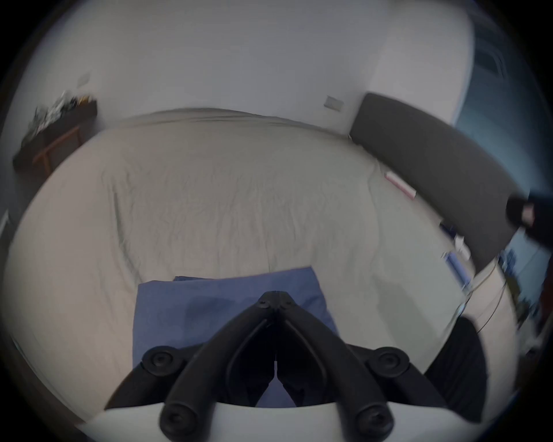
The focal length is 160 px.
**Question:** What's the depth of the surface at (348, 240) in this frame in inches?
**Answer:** 12.8 in

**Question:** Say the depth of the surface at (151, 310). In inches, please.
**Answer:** 5.7 in

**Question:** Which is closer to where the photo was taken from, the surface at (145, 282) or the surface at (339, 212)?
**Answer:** The surface at (145, 282)

